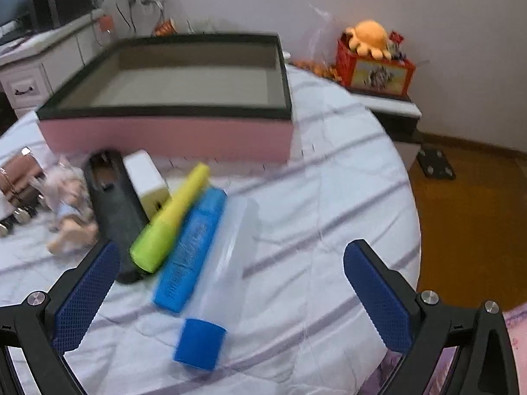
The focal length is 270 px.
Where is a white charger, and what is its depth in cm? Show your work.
Location: (146, 184)
Opposite edges: (134, 189), (161, 177)
Apparent size = sqrt((161 - 134)**2 + (189 - 177)**2) = 30 px
Physical size ~ 2.3 cm
Depth = focal length * physical size / apparent size = 270 * 2.3 / 30 = 20.7 cm
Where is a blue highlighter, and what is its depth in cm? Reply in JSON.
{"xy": [192, 247], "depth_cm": 17.8}
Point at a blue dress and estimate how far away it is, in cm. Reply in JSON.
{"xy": [69, 210], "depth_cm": 17.8}
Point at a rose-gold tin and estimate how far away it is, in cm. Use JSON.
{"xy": [18, 184], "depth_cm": 20.5}
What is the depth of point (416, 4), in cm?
85.3
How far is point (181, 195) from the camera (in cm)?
19.7
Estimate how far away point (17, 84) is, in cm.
79.0
